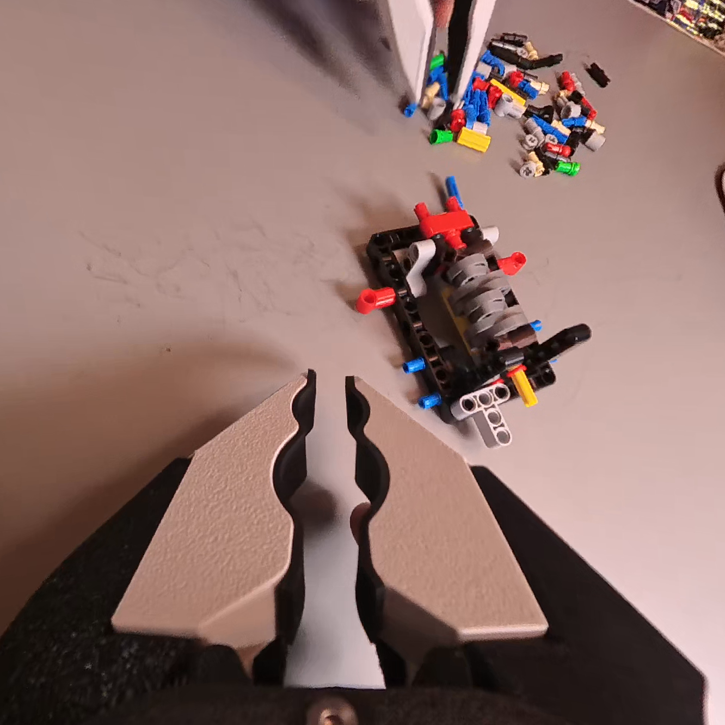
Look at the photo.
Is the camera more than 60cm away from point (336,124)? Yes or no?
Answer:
No.
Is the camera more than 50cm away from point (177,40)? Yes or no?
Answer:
No.
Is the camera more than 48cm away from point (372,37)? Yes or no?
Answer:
No.
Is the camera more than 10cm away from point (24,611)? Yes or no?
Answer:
No.
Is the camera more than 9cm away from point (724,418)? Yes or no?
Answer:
Yes.
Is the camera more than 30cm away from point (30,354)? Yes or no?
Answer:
No.
